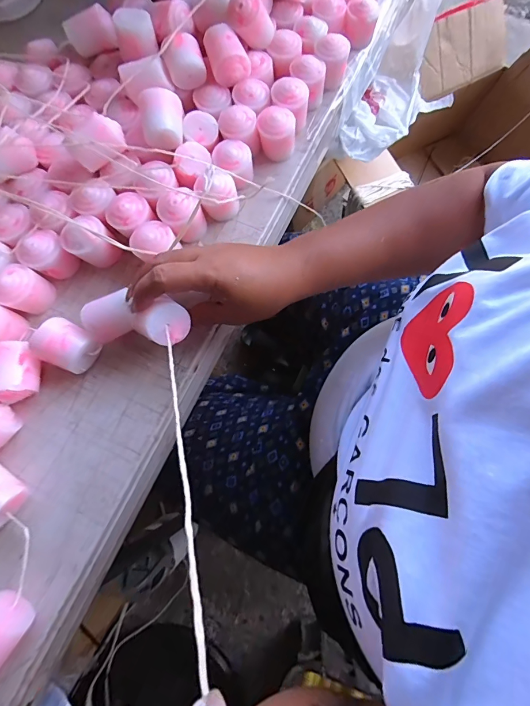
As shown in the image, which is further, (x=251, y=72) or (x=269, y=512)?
(x=269, y=512)

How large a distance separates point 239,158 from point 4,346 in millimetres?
261

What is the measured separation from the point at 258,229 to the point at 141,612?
966 mm

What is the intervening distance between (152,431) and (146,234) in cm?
16.9

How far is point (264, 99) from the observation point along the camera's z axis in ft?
1.150

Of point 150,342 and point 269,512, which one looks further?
point 269,512

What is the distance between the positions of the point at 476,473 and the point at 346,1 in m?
0.482

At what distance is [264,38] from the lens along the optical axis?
345 millimetres

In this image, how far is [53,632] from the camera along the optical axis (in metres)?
0.341

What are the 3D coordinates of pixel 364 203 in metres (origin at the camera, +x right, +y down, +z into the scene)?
(0.177, -0.264, 0.611)

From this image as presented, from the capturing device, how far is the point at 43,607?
339 millimetres

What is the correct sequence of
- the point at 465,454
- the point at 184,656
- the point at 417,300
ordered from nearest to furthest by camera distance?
the point at 465,454 < the point at 417,300 < the point at 184,656

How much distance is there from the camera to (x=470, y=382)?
0.173 metres

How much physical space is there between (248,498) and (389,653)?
0.287m

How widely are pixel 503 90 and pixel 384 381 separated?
0.819m

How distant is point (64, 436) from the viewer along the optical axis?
0.362 m

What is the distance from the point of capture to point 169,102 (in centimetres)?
32.5

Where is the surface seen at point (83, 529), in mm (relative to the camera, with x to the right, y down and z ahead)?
(-139, 134, 347)

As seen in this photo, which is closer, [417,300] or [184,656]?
[417,300]

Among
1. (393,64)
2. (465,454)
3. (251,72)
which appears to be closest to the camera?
(465,454)

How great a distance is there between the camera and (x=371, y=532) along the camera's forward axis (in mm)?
213

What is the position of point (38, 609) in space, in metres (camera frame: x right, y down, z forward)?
(-0.162, 0.183, 0.338)

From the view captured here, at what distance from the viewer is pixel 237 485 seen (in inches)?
18.38
